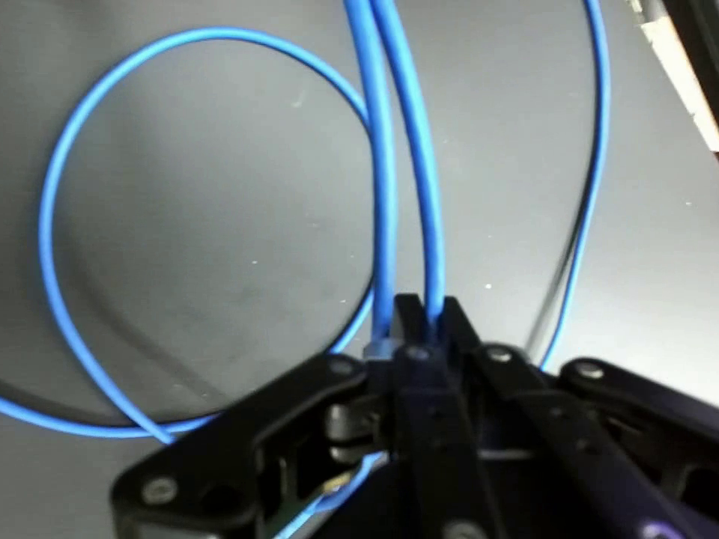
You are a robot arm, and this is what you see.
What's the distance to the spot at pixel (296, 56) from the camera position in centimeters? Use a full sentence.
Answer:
The z-distance from the camera to the spot at pixel (296, 56) is 31.5 centimetres.
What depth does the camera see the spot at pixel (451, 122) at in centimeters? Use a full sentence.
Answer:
The estimated depth of the spot at pixel (451, 122) from the camera is 36.3 centimetres.
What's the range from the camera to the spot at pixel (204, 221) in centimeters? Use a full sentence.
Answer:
The camera is separated from the spot at pixel (204, 221) by 31.6 centimetres.
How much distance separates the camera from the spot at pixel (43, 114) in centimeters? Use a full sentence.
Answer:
In this image, the depth of the spot at pixel (43, 114) is roughly 27.4 centimetres.
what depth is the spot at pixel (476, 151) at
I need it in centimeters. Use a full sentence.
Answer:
From the lens, the spot at pixel (476, 151) is about 37.5 centimetres away.
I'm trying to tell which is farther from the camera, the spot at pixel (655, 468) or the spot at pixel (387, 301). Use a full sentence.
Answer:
Of the spot at pixel (655, 468) and the spot at pixel (387, 301), the one with the larger depth is the spot at pixel (387, 301).
